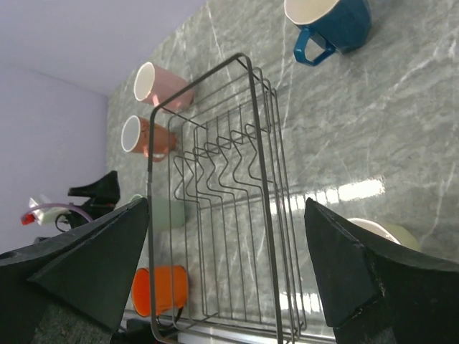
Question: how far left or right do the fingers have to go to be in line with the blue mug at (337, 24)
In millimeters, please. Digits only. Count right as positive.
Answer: +126

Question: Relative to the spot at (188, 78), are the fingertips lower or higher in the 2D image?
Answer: lower

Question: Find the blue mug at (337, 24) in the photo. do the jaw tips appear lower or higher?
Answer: lower

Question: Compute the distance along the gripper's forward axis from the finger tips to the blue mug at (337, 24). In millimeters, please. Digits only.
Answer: 270

